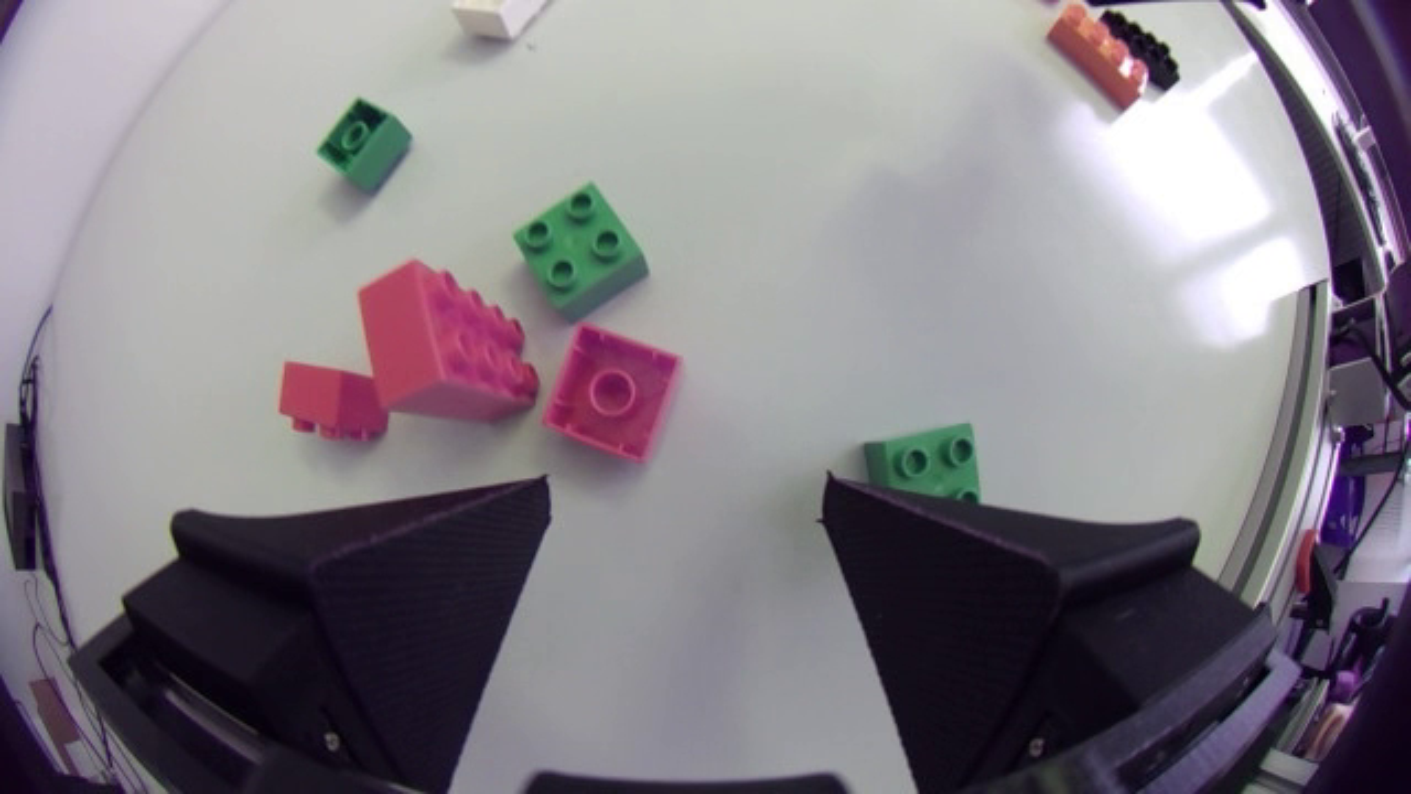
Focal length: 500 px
- If the small green brick at pixel (x=585, y=261) and the green square brick at pixel (x=364, y=144) traded places in a tray, with the green square brick at pixel (x=364, y=144) moving to where the small green brick at pixel (x=585, y=261) is, which way in the image would the green square brick at pixel (x=364, y=144) move, right or left?
- right
- After mirroring the image horizontally, which of the two has the smaller x coordinate, the small green brick at pixel (x=585, y=261) or the green square brick at pixel (x=364, y=144)?
- the small green brick
